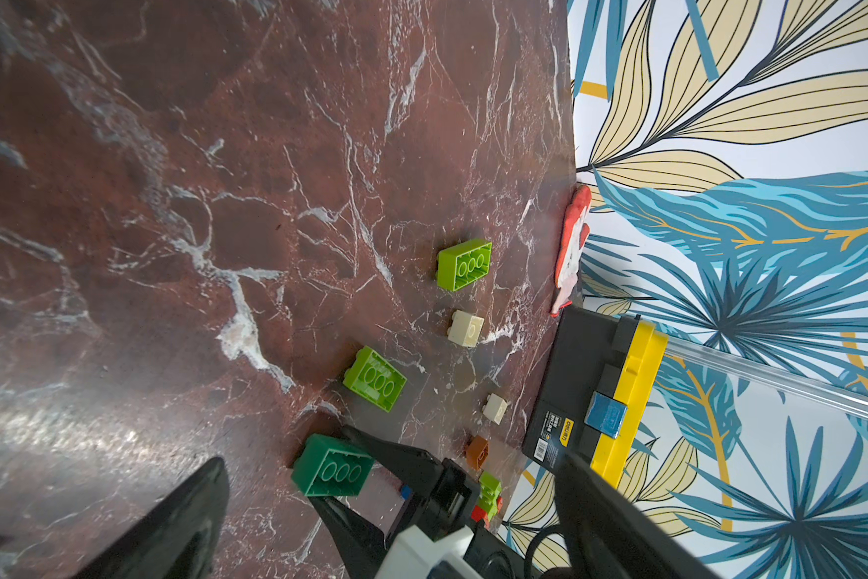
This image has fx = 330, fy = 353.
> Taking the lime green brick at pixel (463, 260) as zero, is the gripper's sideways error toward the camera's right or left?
left
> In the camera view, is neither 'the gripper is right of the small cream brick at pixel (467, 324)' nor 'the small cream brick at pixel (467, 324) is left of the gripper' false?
no
